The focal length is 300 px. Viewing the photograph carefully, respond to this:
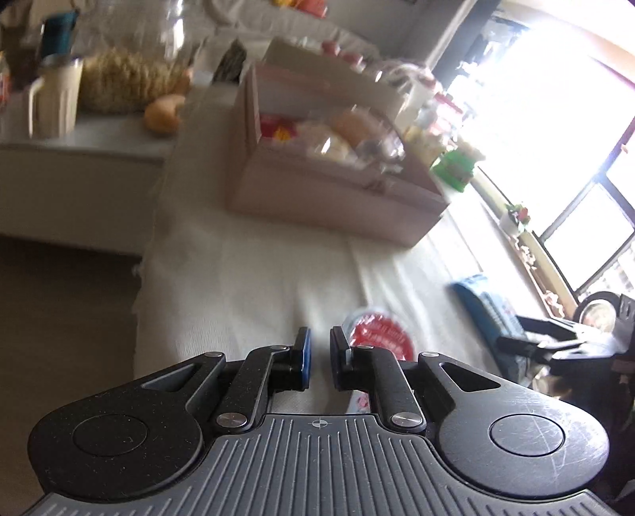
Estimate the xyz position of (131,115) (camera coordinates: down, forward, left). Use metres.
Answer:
(-0.293, 0.453, 0.374)

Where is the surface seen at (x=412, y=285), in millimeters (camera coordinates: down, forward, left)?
(22, 271, -88)

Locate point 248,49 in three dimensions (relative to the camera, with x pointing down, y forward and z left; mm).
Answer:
(-488, 541, 162)

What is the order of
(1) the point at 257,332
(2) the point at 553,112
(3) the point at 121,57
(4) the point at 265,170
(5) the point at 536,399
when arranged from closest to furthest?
(5) the point at 536,399 < (1) the point at 257,332 < (4) the point at 265,170 < (3) the point at 121,57 < (2) the point at 553,112

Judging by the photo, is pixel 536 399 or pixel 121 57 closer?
pixel 536 399

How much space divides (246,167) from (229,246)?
57 millimetres

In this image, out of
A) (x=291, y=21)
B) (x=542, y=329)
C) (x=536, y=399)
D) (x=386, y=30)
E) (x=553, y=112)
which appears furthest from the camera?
(x=553, y=112)

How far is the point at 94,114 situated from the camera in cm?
40.6

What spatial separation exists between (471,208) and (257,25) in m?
1.828

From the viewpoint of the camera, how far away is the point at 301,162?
0.669 ft

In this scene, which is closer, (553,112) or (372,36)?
(372,36)

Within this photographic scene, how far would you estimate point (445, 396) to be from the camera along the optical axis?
0.069 metres

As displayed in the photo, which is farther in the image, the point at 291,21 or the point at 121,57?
the point at 291,21

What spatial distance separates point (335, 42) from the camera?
1.649 meters

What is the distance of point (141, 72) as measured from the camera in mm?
390

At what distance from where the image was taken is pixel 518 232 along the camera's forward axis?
7.661ft

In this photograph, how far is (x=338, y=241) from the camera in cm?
26.4

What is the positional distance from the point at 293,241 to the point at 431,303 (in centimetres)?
14.3

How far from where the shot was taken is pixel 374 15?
64.81 inches

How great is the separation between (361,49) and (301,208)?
6.945 ft

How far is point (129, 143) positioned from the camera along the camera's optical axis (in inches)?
15.99

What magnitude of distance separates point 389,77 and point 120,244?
5.330 feet

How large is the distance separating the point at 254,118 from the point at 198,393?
0.198 metres
